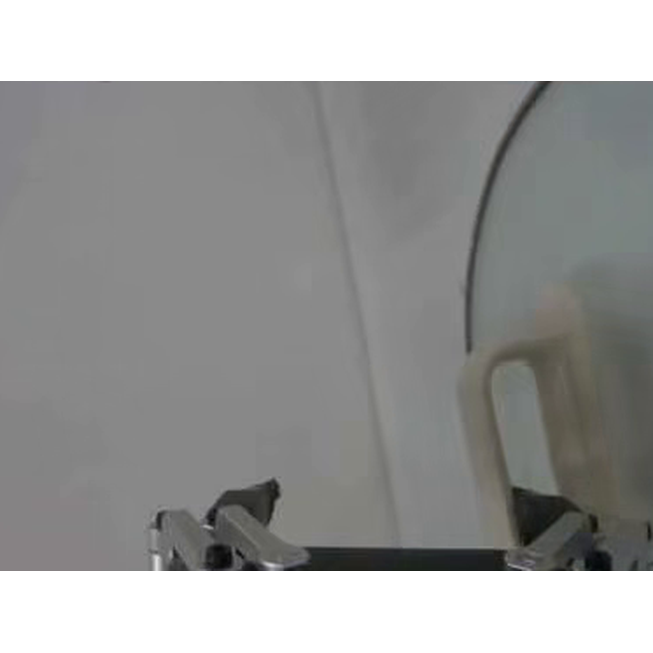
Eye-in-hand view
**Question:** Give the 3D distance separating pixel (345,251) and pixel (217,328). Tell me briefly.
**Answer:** Estimated: 0.154 m.

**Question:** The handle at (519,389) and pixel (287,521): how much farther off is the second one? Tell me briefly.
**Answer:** About 0.271 m further away.

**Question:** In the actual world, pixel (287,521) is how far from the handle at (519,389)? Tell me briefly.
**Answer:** That's roughly 0.347 m.

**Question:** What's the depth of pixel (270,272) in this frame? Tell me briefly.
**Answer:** That's 0.597 m.

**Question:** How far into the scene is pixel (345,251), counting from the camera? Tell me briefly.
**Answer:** Roughly 0.611 m from the viewpoint.

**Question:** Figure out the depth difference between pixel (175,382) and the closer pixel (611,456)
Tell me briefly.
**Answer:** Looks like 0.314 m.

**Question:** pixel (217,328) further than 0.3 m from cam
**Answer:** yes

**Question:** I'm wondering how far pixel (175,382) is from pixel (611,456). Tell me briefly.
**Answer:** The distance is about 0.420 m.

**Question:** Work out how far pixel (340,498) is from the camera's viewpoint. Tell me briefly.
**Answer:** Its depth is about 0.591 m.

